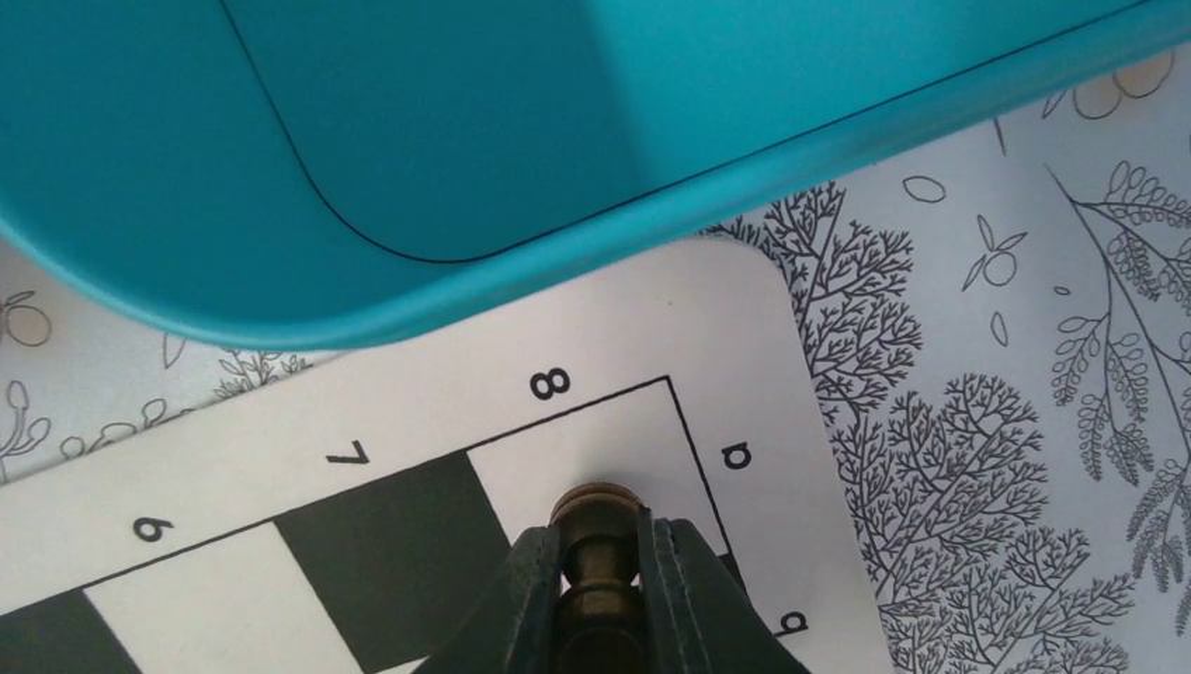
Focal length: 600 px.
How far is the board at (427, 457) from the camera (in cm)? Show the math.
True size ≈ 12.8 cm
Endpoints: (82, 458), (830, 456)
Size in the image = √((830 - 82)² + (458 - 456)²) = 748 px
Depth = focal length × true size / size in the image = 600 × 12.8 / 748 = 10.3 cm
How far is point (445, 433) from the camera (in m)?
0.10
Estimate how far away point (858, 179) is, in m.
0.10
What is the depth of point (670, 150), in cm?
9.2
